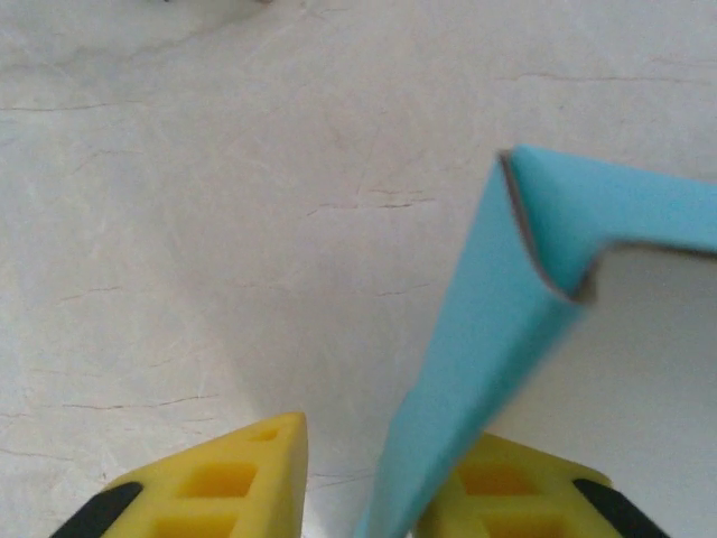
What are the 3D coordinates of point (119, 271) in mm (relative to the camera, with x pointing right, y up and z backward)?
(-69, 0, -130)

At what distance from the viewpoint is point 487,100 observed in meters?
0.14

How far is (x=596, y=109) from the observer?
0.14 meters

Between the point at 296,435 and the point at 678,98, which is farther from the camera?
the point at 678,98

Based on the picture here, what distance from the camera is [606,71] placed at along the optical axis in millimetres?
145

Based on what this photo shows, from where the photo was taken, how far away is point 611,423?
0.14 metres

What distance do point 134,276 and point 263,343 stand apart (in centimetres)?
4.3

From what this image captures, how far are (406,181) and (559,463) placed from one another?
0.09m

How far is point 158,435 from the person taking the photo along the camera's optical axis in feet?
0.42

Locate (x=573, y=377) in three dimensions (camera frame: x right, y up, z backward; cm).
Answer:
(7.0, -3.4, -13.8)

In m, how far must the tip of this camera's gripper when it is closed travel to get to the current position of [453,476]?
0.03

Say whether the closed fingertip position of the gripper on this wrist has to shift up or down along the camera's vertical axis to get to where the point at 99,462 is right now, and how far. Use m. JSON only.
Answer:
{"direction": "down", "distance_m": 0.020}

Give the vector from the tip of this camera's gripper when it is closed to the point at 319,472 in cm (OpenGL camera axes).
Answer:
(-1.0, -2.5, -3.7)

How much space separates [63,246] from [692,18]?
0.713ft

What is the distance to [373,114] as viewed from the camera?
13.9 cm

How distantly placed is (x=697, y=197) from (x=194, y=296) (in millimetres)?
162

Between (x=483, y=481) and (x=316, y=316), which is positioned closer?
(x=483, y=481)

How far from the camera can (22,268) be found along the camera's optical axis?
0.422ft

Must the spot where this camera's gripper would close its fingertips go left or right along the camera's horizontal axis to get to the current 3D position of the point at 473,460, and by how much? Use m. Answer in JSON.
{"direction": "right", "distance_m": 0.019}

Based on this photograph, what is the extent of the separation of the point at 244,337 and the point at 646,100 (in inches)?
5.99

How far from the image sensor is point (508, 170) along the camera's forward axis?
0.14 meters

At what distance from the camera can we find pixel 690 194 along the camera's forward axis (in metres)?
0.14

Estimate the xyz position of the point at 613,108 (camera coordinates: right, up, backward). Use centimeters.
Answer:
(8.7, 5.4, -14.4)

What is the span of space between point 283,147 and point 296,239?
0.095 feet

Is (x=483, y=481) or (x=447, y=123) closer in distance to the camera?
(x=483, y=481)
